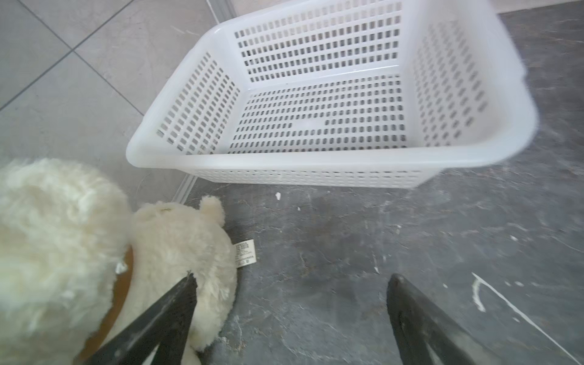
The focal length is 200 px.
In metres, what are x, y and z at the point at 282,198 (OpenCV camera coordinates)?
(-0.012, 0.029, 0.258)

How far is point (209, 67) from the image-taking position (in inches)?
12.91

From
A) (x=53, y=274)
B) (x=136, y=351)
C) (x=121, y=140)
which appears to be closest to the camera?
(x=136, y=351)

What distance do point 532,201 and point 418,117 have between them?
120mm

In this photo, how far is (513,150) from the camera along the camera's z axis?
0.110 m

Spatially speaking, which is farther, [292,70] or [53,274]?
[292,70]

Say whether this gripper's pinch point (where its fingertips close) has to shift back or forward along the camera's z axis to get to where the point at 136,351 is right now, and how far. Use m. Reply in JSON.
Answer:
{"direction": "back", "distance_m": 0.034}

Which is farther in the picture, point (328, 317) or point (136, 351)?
point (328, 317)

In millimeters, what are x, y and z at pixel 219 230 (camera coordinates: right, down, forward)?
(-73, 54, 208)

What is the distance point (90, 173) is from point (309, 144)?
22.9 centimetres

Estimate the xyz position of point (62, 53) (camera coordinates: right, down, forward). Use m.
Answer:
(-0.263, -0.129, 0.233)

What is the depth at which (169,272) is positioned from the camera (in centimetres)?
15.0

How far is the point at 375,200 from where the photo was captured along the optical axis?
22.2 centimetres

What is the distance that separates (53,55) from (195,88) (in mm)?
145

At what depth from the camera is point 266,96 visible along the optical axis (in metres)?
0.368

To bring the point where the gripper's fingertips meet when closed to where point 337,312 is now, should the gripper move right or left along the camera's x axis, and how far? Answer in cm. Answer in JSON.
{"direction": "right", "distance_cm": 4.1}

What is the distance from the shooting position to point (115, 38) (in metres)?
0.278

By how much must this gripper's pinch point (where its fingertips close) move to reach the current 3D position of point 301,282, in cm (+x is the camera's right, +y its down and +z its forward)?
(1.0, 5.1, 10.8)

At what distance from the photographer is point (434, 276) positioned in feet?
0.575

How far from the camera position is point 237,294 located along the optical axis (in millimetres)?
215

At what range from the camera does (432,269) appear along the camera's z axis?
0.584 ft

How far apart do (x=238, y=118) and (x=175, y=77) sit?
0.356 feet

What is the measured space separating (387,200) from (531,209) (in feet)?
0.378

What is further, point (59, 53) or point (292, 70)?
point (292, 70)

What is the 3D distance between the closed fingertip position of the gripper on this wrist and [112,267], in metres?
0.095

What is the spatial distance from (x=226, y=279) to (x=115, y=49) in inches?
12.69

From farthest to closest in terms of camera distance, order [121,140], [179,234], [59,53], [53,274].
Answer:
[121,140] → [59,53] → [179,234] → [53,274]
